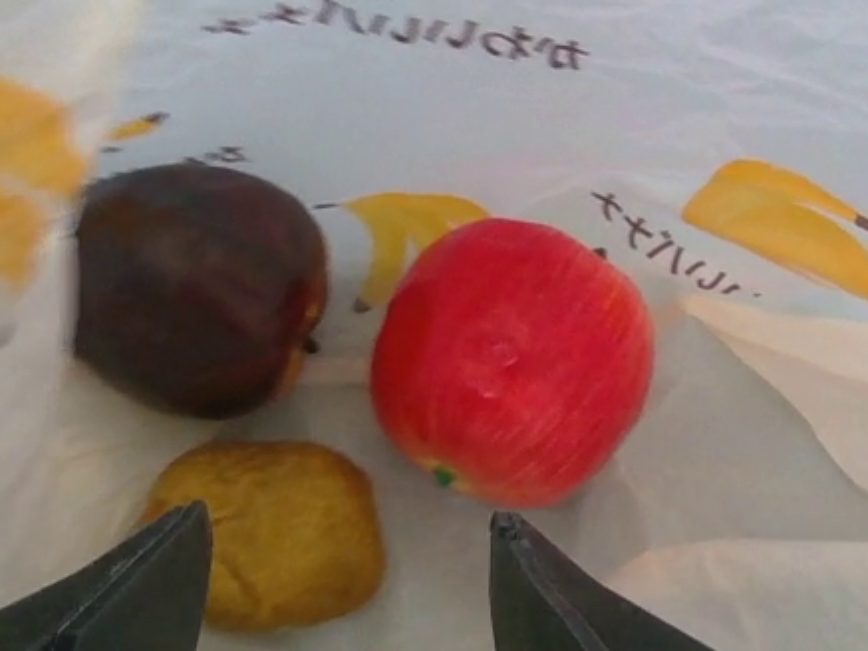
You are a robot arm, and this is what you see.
Which horizontal direction must the dark maroon fruit located at <195, 318> itself travel to be centred in the picture?
right
The gripper should line up with the yellow-brown fruit located at <285, 530>; which way should it move sideways?
left
Moving the dark maroon fruit located at <195, 318> horizontally to reach the red apple: right or left?
right
In the frame, which way do you look from the red apple to find the yellow-brown fruit located at <285, 530>: down or up?
down
So if the arm pushes the gripper 0.1 metres forward, do the fingertips end up past the yellow-brown fruit located at <285, 530> or not? Reply YES or NO.
YES
